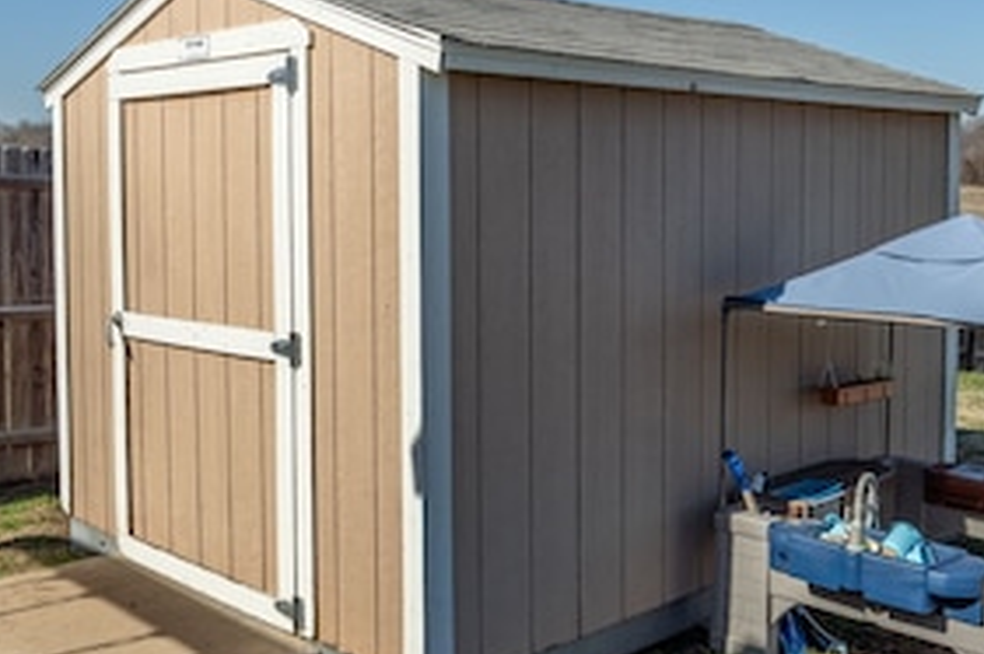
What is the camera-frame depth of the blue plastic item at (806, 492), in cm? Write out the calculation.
Edge pixels: (767, 491), (845, 488)
Real size across the view ~ 36.0 cm
Size in the image = sqrt((845 - 767)**2 + (491 - 488)**2) = 78 px
Focal length ~ 1130 px
Distance = focal length * real size / size in the image = 1130 * 36.0 / 78 = 521.5 cm
